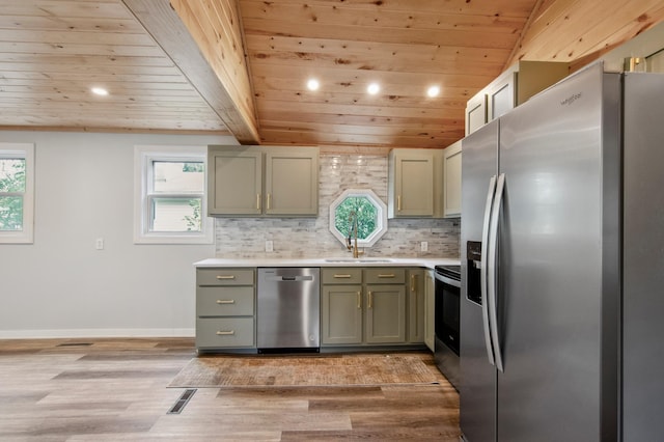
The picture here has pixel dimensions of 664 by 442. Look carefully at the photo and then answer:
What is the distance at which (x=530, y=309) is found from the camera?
1.19 meters

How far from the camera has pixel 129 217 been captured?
3621 millimetres

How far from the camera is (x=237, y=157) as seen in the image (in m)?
3.35

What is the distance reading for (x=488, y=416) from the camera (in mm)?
1478

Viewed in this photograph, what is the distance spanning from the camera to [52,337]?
3508mm

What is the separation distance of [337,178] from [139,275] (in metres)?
2.52

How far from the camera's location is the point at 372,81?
117 inches

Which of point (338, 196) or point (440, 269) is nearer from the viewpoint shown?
point (440, 269)

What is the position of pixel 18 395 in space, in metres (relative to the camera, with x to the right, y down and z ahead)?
(-2.29, 1.28, 2.33)

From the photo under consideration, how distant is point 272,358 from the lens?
9.84 ft

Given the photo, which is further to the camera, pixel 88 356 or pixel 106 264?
pixel 106 264

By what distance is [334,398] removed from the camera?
7.55 feet

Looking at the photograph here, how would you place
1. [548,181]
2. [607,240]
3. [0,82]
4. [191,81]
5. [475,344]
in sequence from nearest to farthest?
[607,240], [548,181], [475,344], [191,81], [0,82]

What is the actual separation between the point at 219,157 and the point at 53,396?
2.36m

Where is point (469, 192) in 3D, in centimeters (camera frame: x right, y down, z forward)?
(73, -15, 169)

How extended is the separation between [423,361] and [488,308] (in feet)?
6.02

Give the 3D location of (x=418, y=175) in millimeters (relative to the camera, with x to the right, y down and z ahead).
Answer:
(959, -500, 3531)

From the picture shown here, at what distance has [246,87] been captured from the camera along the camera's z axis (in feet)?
9.37

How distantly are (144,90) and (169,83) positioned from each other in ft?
1.03

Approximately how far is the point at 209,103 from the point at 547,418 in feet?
8.58

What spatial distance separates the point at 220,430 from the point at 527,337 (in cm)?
182

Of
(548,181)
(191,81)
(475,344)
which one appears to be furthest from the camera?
(191,81)
